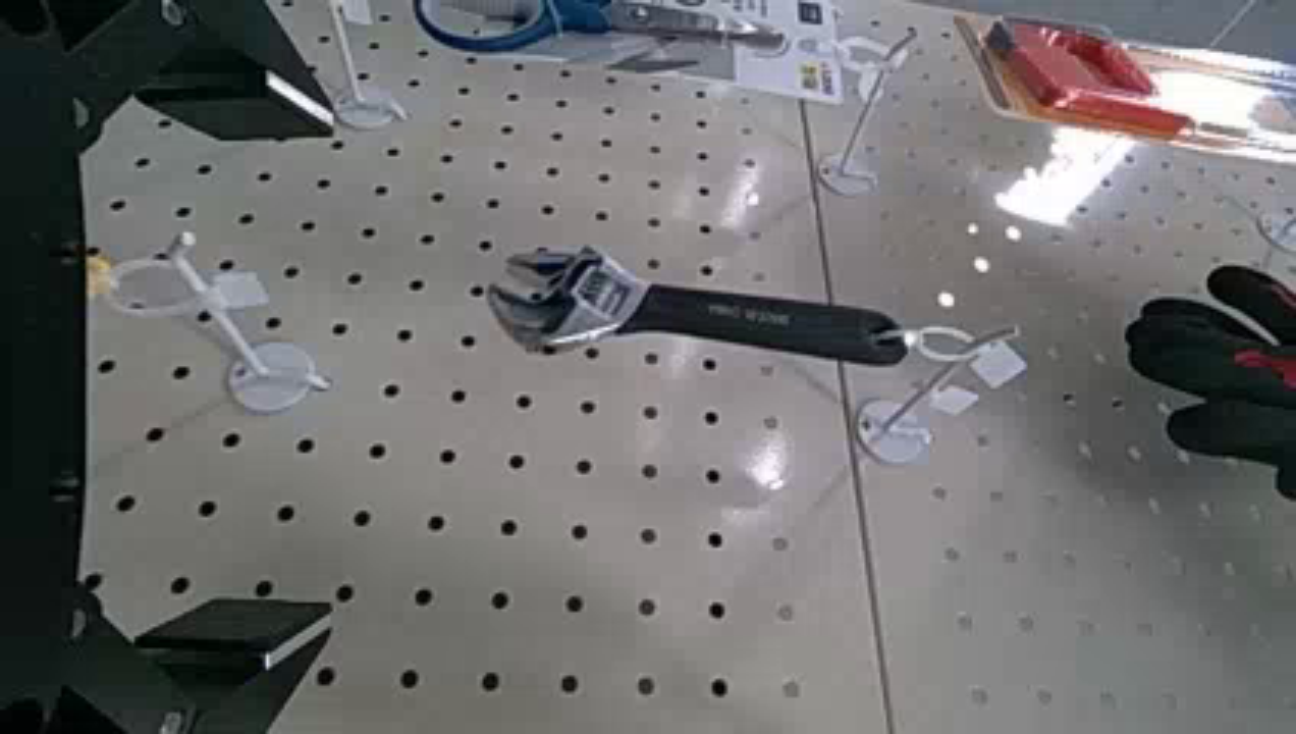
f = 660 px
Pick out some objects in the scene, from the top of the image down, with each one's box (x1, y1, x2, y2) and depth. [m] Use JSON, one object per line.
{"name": "white pegboard hook", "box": [327, 0, 410, 128], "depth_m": 0.370}
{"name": "red tool in package", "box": [987, 21, 1192, 138], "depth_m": 0.345}
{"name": "white pegboard hook", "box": [816, 31, 917, 196], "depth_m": 0.408}
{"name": "white pegboard hook", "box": [107, 232, 330, 413], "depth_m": 0.283}
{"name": "black glove", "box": [1125, 266, 1296, 502], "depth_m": 0.261}
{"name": "white pegboard hook", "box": [856, 327, 1021, 465], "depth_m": 0.322}

